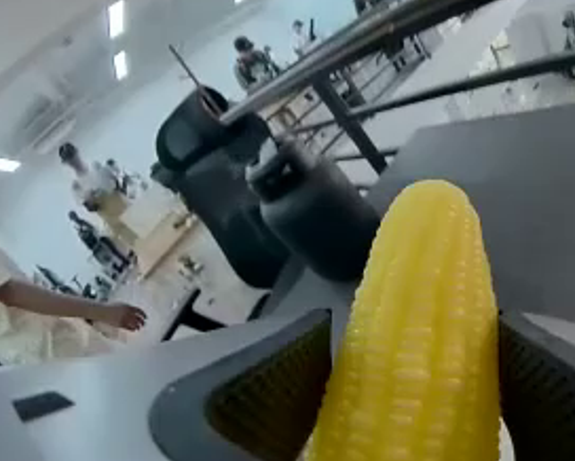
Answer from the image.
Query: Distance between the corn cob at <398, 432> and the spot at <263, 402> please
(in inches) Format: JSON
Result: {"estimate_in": 1.5}
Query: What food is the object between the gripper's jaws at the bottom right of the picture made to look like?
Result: Corn
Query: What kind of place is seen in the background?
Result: A large indoor workspace or lab
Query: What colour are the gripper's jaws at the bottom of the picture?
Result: Dark grey or black
